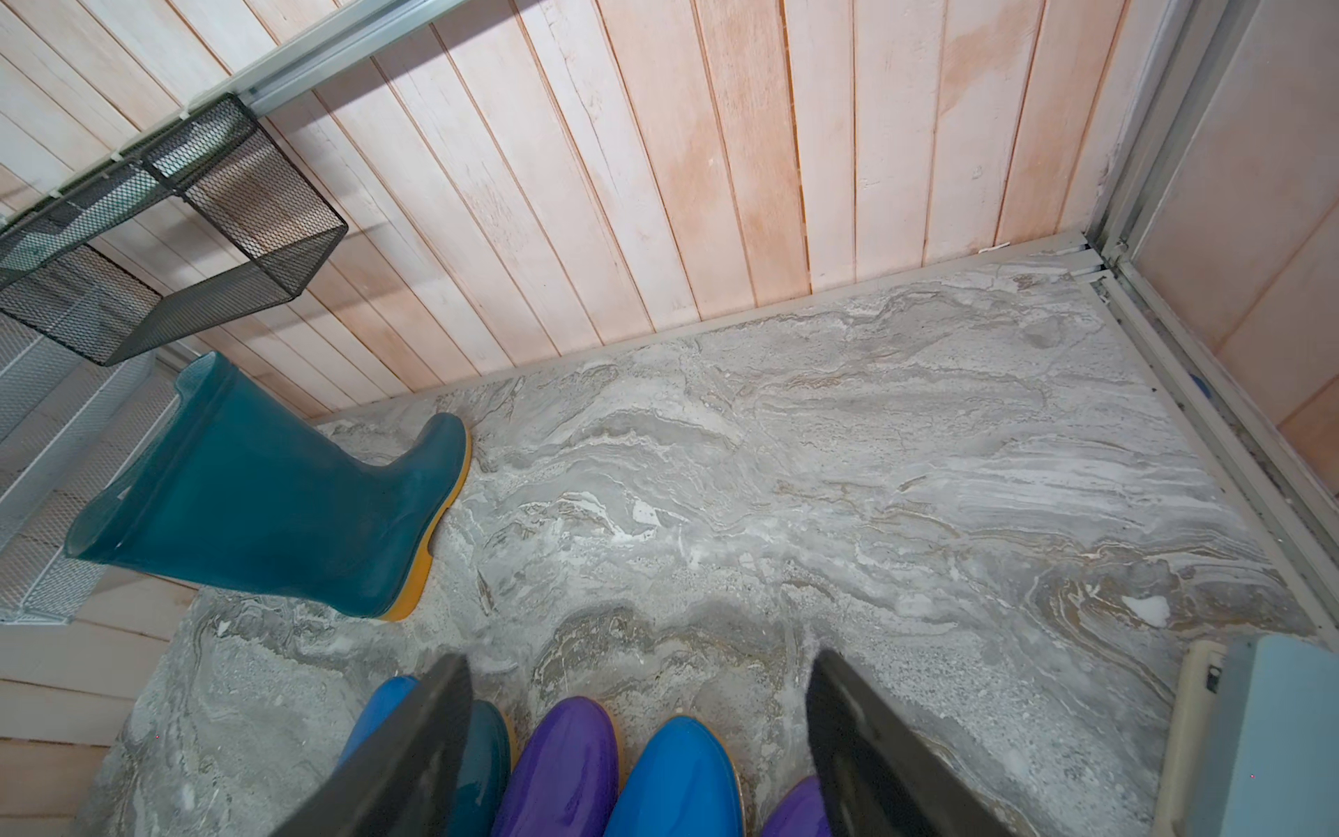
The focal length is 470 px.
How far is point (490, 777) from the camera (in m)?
0.35
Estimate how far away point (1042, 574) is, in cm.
32.4
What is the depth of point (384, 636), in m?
0.51
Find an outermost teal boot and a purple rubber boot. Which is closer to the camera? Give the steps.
Outermost teal boot: at (244, 503), depth ~ 37.1 cm
Purple rubber boot: at (560, 794), depth ~ 31.7 cm
Compare the depths: 31.7 < 37.1
Closer to the camera: purple rubber boot
